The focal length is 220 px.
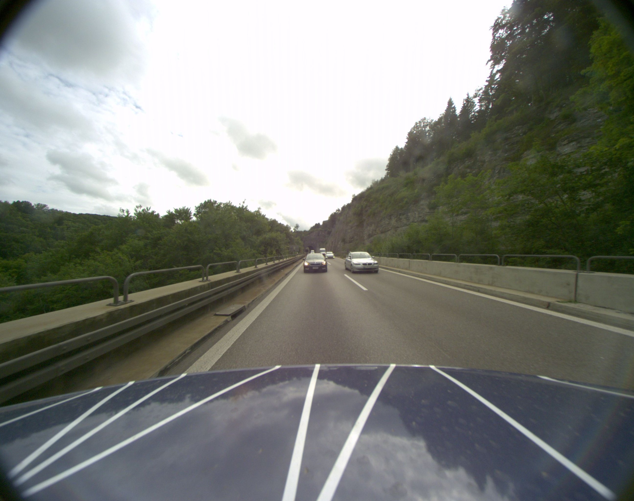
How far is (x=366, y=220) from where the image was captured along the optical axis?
243 ft

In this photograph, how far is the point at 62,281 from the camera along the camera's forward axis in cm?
2438

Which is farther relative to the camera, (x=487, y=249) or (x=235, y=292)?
(x=487, y=249)

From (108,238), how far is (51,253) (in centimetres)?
611

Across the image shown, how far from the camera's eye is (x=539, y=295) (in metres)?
6.24

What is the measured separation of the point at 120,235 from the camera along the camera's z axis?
32.6 meters

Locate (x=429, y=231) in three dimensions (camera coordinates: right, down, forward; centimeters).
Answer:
(1259, -246, 2514)

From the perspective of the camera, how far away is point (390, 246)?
29.0 m

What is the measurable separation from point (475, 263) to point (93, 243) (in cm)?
5252

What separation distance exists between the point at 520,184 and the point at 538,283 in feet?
39.7

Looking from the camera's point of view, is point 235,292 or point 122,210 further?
point 122,210

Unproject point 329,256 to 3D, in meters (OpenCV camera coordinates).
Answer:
(2.44, 0.72, 48.55)

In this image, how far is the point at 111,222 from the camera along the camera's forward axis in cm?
3674

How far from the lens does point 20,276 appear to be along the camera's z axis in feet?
95.8

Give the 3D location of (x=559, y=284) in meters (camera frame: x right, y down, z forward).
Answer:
(6.21, 0.81, 5.73)

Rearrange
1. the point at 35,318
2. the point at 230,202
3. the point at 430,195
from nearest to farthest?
the point at 35,318
the point at 430,195
the point at 230,202

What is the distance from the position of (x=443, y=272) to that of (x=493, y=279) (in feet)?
10.1

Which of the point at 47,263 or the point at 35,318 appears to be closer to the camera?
the point at 35,318

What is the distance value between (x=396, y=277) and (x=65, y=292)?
33.1 meters

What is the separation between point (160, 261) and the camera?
29.2m

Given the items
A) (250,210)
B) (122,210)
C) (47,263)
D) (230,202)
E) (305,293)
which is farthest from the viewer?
(250,210)

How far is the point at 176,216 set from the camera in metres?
41.7

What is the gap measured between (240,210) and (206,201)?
699cm
